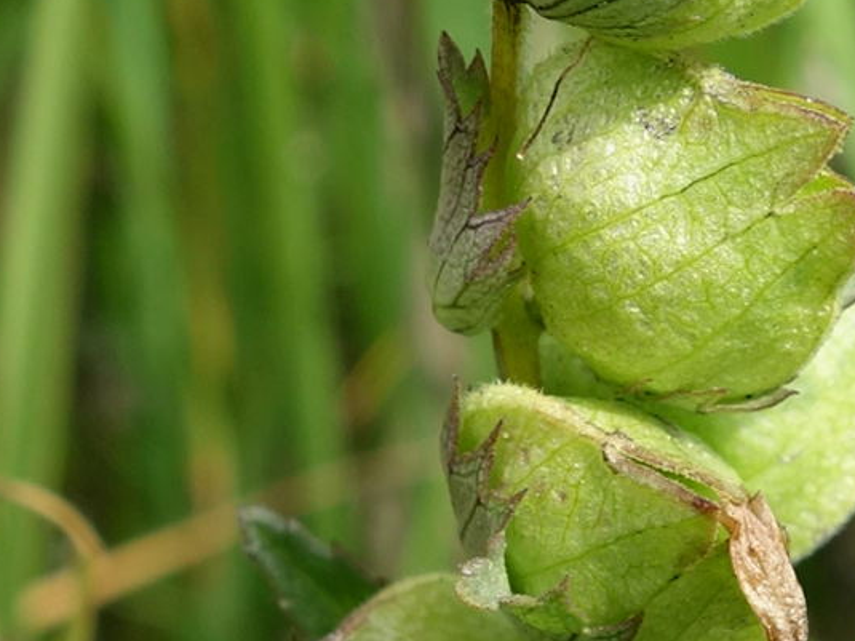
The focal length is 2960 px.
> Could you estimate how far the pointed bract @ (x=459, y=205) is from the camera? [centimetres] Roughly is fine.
The camera is 11 centimetres from the pointed bract @ (x=459, y=205).
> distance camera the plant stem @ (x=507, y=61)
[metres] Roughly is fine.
Approximately 0.11 metres.
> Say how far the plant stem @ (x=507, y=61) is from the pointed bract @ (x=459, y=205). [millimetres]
I'd say 6 millimetres.
